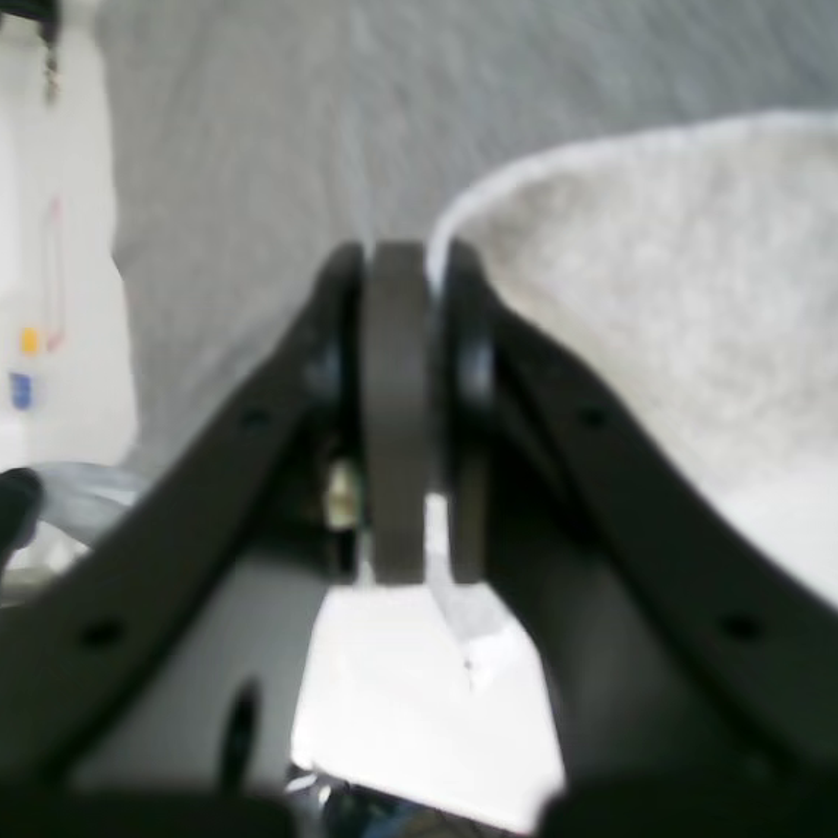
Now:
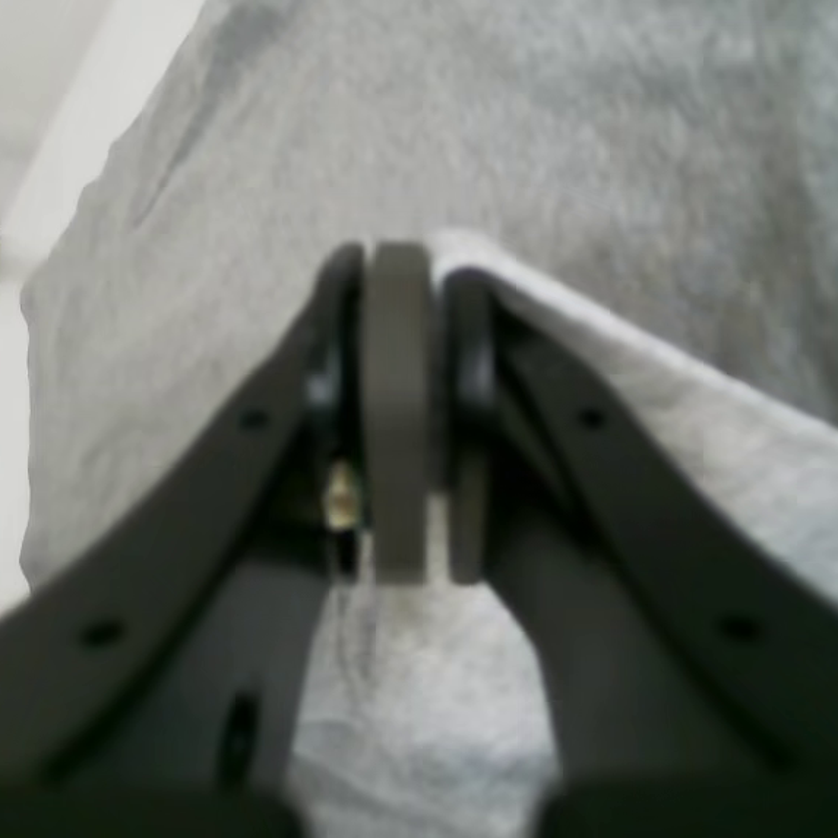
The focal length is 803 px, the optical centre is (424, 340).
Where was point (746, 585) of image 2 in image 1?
on the gripper
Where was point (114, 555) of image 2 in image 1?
on the gripper
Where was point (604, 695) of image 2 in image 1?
on the gripper
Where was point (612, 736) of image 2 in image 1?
on the gripper
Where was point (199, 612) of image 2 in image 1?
on the gripper
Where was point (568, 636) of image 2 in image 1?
on the gripper
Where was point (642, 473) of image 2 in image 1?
on the gripper
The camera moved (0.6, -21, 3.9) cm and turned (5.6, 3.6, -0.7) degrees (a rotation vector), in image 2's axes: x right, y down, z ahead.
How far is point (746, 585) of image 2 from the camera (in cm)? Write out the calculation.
Same point in image 1: it moves with the camera, so can't triangulate
Estimated depth ≈ 6.3 cm
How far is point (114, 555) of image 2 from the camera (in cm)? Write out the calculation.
Same point in image 1: it moves with the camera, so can't triangulate
Estimated depth ≈ 6.7 cm
